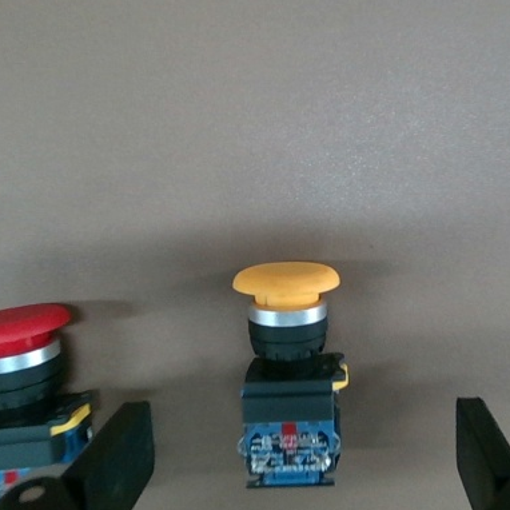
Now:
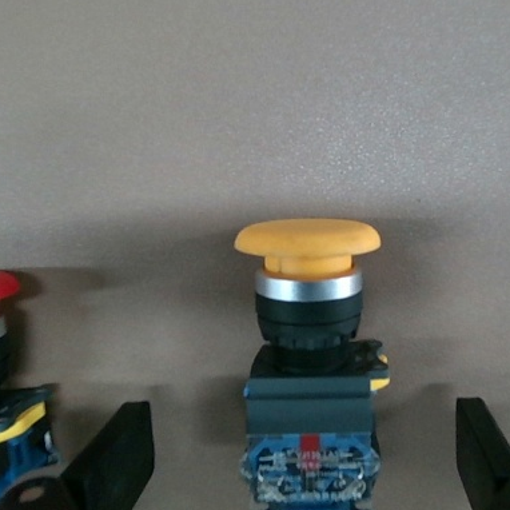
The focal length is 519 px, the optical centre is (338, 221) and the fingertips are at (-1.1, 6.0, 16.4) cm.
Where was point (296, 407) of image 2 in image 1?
[278, 403]
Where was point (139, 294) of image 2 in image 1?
[160, 319]
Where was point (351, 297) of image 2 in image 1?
[318, 322]
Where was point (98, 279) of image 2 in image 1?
[127, 309]
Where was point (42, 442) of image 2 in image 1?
[85, 434]
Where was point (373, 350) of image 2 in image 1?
[336, 360]
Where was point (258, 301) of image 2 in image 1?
[250, 326]
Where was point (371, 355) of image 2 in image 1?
[335, 364]
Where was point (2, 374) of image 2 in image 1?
[58, 383]
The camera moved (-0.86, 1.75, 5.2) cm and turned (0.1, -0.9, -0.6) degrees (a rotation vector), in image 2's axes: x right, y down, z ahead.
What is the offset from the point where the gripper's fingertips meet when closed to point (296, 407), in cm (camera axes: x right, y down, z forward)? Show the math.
In image 1: (278, 403)
Lens distortion: small
Corrected for the turn = (278, 403) rotated by (-0.1, 0.9, 0.6) degrees = (284, 403)
Parallax in x = 284 − 296 = -12 px
Pixels from centre = 284 − 338 = -54 px
Depth = (focal length × move right − pixels from centre × move ahead) / parallax = (519 × (-0.86) − (-54) × 5.2) / (-12) = (-446.34 − (-280.8)) / (-12) = -165.54 / (-12) = 13.8 cm
Right of the camera = (x − centre x) × depth / focal length = (296 − 338) × 13.8 / 519 = -1.1 cm
Down from the camera = (y − centre y) × depth / focal length = (407 − 221) × 13.8 / 519 = 4.9 cm
From the fingertips = (right, down, depth) − fingertips = (-1.1, 4.9, 13.8) − (-1.1, 6.0, 16.4) = (0.0, -1.1, -2.6) cm
Between the fingers? maybe
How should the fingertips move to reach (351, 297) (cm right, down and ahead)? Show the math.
In image 1: (318, 322)
Lens distortion: small
Corrected for the turn = (318, 322) rotated by (-0.1, 0.9, 0.6) degrees = (325, 323)
Parallax in x = 325 − 351 = -26 px
Pixels from centre = 325 − 338 = -13 px
Depth = (focal length × move right − pixels from centre × move ahead) / parallax = (519 × (-0.86) − (-13) × 5.2) / (-26) = (-446.34 − (-67.6)) / (-26) = -378.74 / (-26) = 14.6 cm
Right of the camera = (x − centre x) × depth / focal length = (351 − 338) × 14.6 / 519 = 0.4 cm
Down from the camera = (y − centre y) × depth / focal length = (297 − 221) × 14.6 / 519 = 2.1 cm
From the fingertips = (right, down, depth) − fingertips = (0.4, 2.1, 14.6) − (-1.1, 6.0, 16.4) = (1.5, -3.9, -1.8) cm
Between the fingers? no
